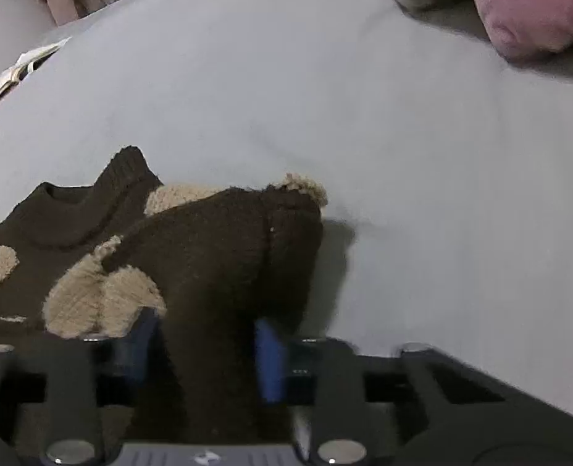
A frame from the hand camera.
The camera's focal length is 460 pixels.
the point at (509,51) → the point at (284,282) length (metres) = 0.20
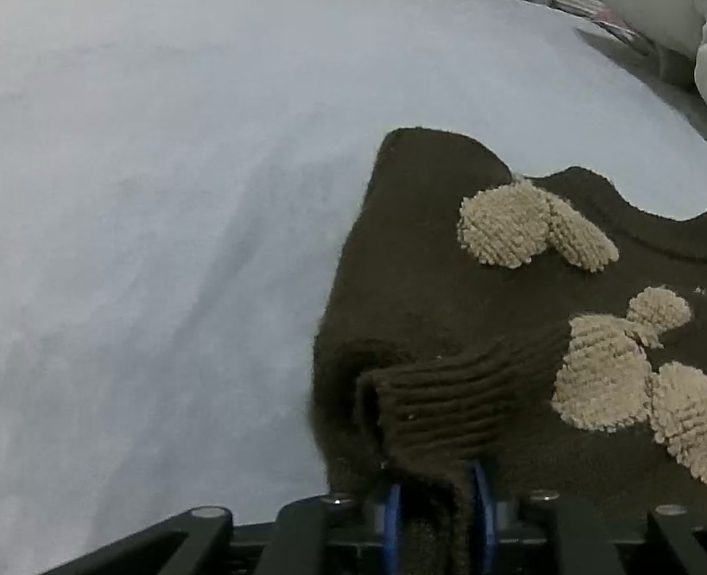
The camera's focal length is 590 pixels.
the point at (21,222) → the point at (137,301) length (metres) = 0.08
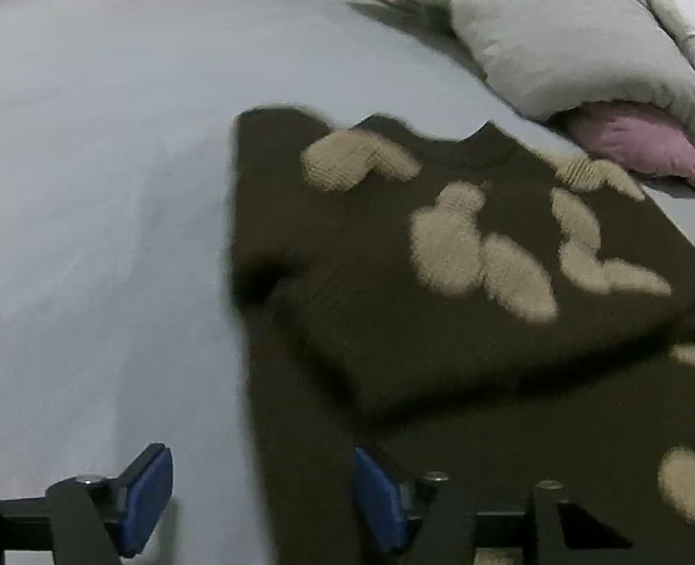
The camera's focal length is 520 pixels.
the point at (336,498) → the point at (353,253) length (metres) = 0.10
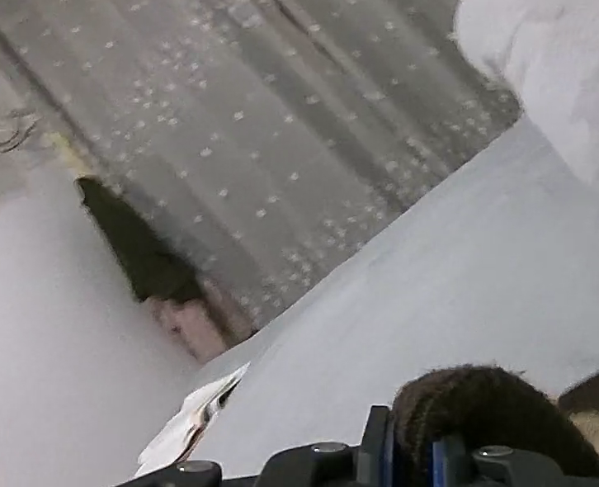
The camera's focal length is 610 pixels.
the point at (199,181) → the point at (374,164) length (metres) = 0.82
